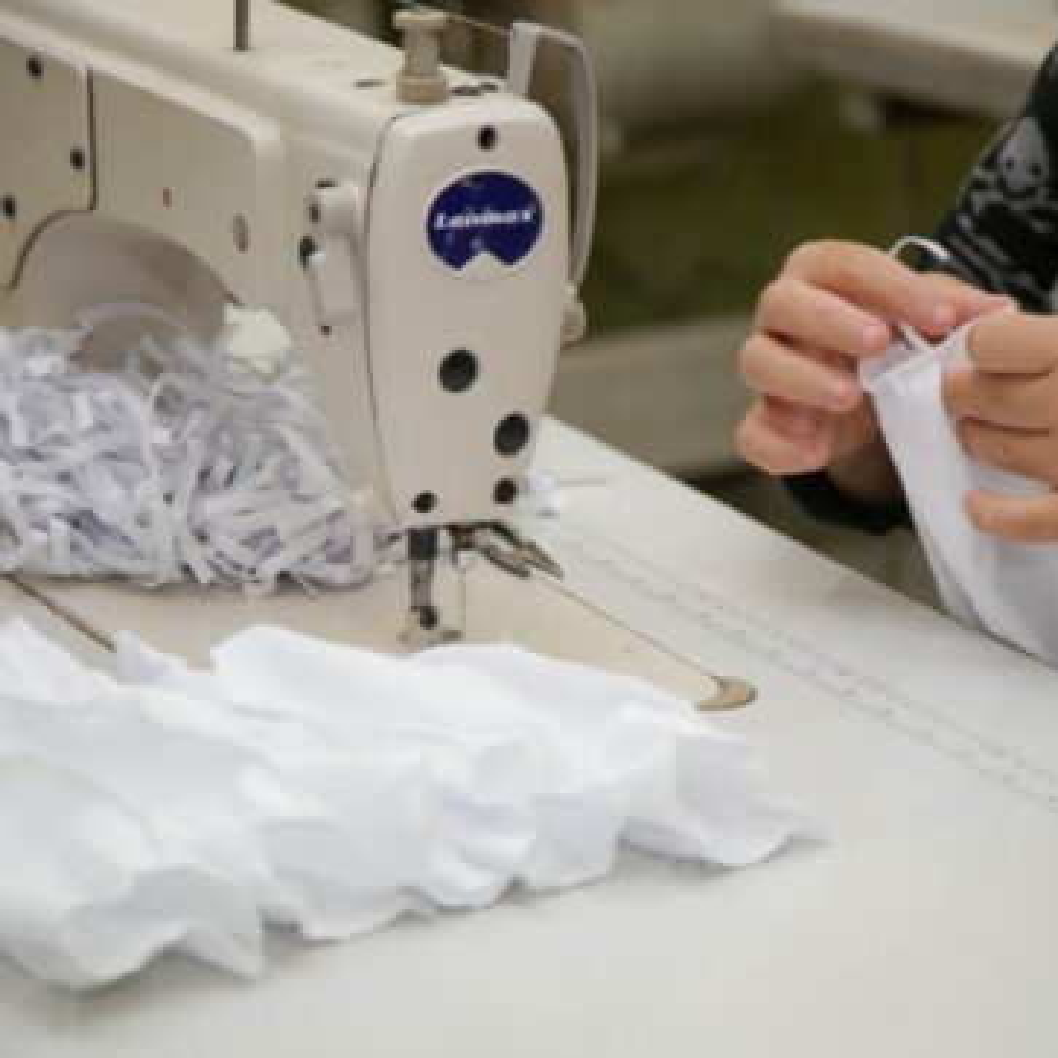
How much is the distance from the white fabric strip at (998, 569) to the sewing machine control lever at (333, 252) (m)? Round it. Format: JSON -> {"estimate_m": 0.3}
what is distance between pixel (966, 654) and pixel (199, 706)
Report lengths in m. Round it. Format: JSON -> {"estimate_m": 0.4}
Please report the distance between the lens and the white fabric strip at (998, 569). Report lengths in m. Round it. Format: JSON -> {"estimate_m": 1.7}
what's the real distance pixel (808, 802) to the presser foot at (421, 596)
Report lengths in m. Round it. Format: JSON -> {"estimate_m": 0.2}
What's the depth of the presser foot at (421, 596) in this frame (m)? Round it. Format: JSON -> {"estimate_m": 1.6}
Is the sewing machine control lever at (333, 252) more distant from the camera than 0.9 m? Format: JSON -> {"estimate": true}
